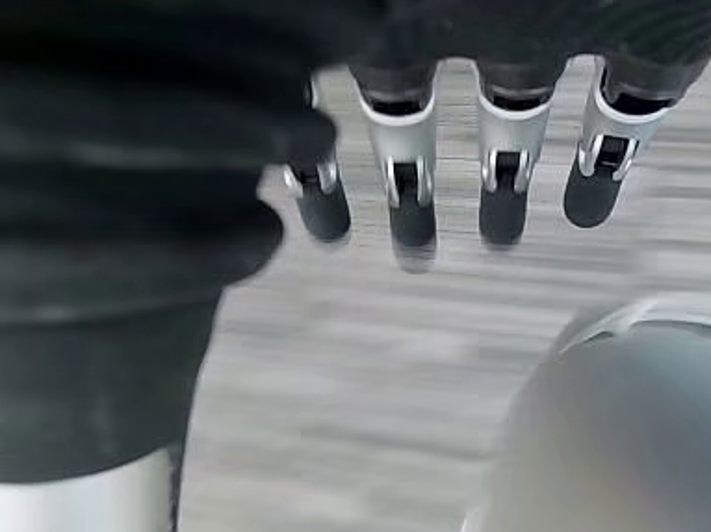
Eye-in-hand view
### So how far away from us is the spot at pixel (114,121) in this picture?
A. 2.1 inches B. 4.5 inches C. 1.0 inches
A.

### depth of the spot at pixel (119,369)
A. 2.4 inches B. 4.5 inches
A.

### am i right that the spot at pixel (598,490) is further from camera than the spot at pixel (448,291)
A. No B. Yes
A.

### Quick one: the spot at pixel (678,438) nearer the lens than the spot at pixel (405,371)?
A. No B. Yes
B.

### Give me the range from the camera to the spot at pixel (258,325).
A. 27.1 inches B. 13.9 inches C. 7.1 inches
A.

### What distance is there between the spot at pixel (258,325) and the spot at pixel (114,121)?
A. 25.4 inches B. 40.7 inches C. 65.0 inches D. 104.0 inches
A.

### Please compute the straight-line distance between the spot at pixel (405,371) and the spot at pixel (678,438).
A. 57.5 inches B. 18.9 inches C. 32.9 inches D. 100.3 inches
B.

